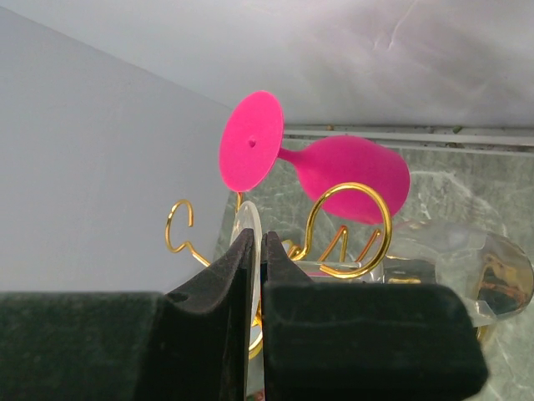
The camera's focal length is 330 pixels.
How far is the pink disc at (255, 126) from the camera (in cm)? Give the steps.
Real size ≈ 7.3 cm
Edge pixels: (237, 191), (265, 92)
Size in pixels = √((265 − 237)² + (191 − 92)²) = 103 px
Depth = focal length × real size / size in pixels = 330 × 7.3 / 103 = 23.4 cm
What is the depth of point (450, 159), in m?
0.426
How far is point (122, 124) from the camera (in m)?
0.597
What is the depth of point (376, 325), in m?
0.032
